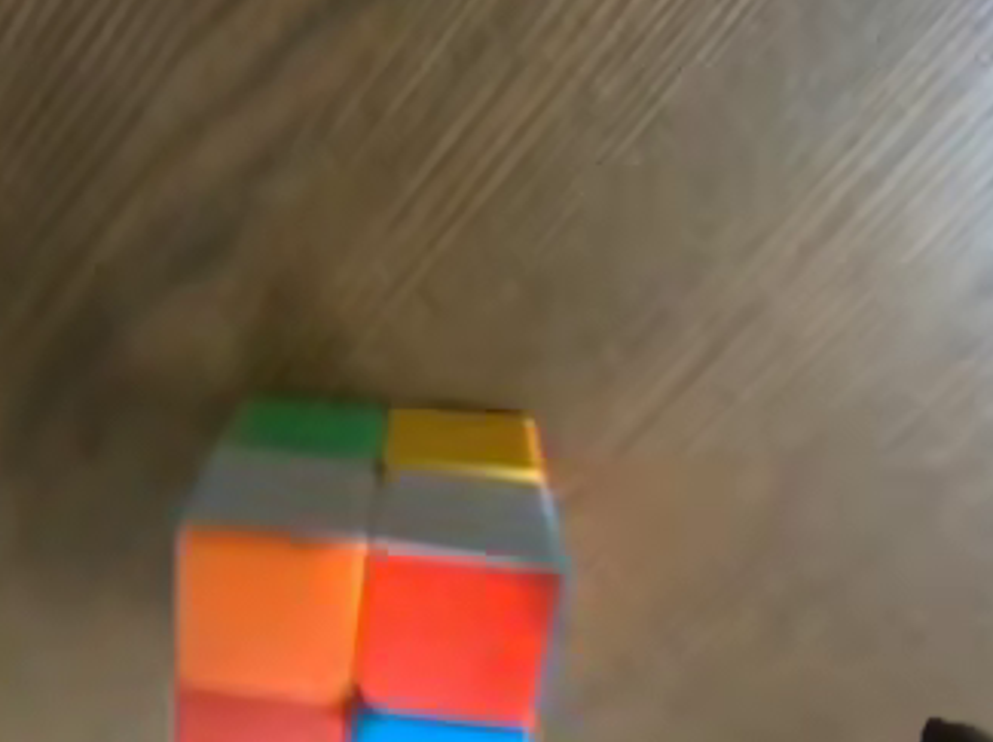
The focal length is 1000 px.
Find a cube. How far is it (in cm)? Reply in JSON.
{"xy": [371, 554], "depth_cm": 12.3}
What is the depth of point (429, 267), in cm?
15.9
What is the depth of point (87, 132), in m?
0.156
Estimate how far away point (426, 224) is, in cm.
15.7
